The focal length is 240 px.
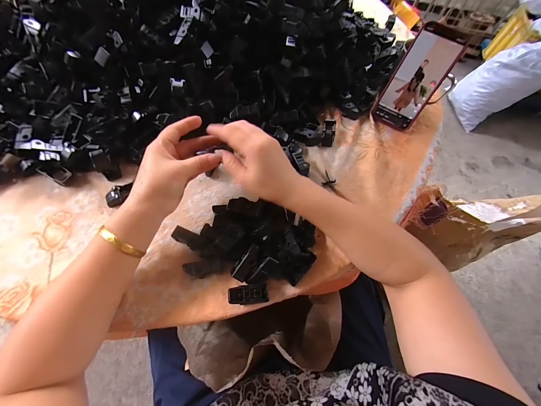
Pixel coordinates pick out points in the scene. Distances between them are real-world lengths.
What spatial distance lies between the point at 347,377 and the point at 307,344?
196 mm

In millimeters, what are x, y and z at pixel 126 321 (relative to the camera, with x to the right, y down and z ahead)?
(-172, 141, 280)

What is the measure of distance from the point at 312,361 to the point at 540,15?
1.444m

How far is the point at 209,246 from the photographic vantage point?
31.0 cm

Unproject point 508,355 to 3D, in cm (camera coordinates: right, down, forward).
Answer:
(106.2, 67.9, 105.0)

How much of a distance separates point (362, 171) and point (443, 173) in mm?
1015

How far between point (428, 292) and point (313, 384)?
24.3cm

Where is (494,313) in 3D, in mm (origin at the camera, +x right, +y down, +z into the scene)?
(1021, 506, 1074)

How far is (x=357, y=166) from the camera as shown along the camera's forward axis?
1.310 feet

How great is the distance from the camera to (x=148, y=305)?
289mm

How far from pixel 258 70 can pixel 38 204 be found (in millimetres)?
383

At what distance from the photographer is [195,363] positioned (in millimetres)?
433

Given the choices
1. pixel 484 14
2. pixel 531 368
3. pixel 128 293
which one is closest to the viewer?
pixel 128 293

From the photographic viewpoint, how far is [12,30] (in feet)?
1.230

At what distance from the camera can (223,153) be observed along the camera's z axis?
11.83 inches

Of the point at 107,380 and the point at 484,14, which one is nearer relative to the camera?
the point at 107,380

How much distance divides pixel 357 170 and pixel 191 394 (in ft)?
1.599

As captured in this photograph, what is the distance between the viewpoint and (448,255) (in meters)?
0.728

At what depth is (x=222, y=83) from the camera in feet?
1.226

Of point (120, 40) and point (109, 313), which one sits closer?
point (109, 313)

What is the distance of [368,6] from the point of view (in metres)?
0.614

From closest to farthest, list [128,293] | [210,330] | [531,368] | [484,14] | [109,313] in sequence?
[109,313] < [128,293] < [210,330] < [531,368] < [484,14]

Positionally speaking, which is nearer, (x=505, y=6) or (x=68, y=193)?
(x=68, y=193)
